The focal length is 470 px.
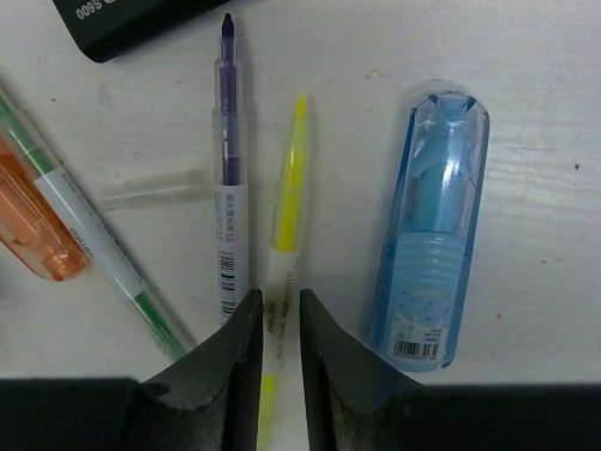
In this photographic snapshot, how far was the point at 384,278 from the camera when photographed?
0.144m

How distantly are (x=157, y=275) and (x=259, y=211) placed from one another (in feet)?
0.147

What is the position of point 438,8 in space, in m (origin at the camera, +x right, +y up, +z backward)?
(0.035, 0.055, -0.121)

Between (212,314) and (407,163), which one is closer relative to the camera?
(407,163)

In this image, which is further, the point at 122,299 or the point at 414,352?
the point at 122,299

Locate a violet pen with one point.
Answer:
(228, 180)

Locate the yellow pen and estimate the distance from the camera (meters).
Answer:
(289, 180), 0.140 meters

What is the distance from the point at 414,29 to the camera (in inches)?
4.86

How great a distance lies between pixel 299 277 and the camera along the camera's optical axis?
0.156 meters

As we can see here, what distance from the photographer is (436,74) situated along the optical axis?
12.7 cm

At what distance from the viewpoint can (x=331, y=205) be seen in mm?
145

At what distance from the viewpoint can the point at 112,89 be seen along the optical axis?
0.139 m

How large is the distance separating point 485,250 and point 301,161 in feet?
0.203

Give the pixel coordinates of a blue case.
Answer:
(433,228)

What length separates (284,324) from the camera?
16.2 centimetres

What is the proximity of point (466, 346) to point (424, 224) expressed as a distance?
54mm

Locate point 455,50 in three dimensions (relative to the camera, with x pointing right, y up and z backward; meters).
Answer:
(0.040, 0.045, -0.124)

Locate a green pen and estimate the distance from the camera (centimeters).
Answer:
[73, 223], 14.9 centimeters

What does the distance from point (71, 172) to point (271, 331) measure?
85 millimetres

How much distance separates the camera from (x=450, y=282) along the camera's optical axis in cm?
13.6
